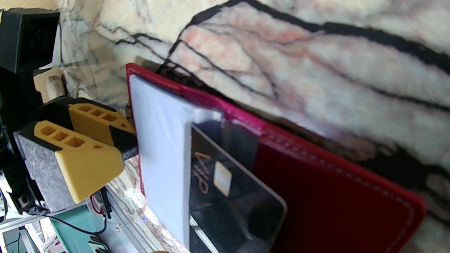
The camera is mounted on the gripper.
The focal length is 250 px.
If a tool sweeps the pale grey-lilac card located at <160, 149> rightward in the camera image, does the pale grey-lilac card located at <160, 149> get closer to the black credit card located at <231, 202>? yes
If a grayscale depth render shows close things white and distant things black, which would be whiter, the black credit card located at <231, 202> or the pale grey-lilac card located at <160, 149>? the black credit card
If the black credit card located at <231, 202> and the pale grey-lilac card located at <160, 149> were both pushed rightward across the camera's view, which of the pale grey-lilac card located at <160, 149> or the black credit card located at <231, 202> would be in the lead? the black credit card
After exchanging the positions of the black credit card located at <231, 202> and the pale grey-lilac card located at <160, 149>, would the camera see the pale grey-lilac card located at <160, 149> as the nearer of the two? yes
